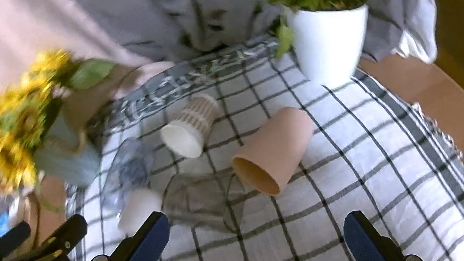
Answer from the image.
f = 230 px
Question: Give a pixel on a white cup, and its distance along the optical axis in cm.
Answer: (138,209), 25.6cm

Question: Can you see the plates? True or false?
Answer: false

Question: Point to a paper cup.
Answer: (190,124)

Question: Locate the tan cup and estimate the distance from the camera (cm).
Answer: (270,149), 25.9cm

